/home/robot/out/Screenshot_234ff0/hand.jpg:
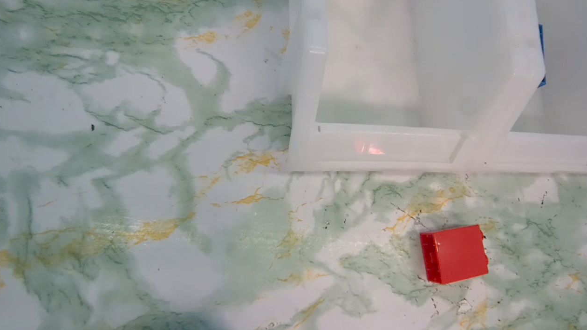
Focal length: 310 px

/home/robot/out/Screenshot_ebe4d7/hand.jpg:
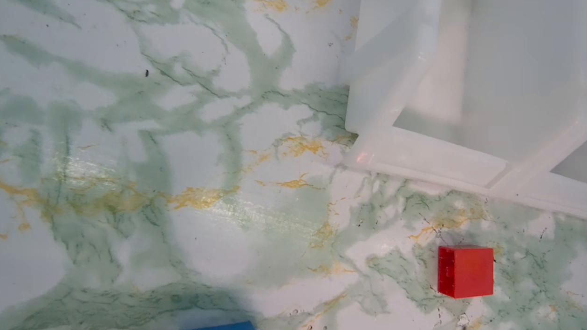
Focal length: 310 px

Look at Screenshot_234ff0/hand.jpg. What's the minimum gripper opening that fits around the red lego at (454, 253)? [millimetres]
about 42 millimeters
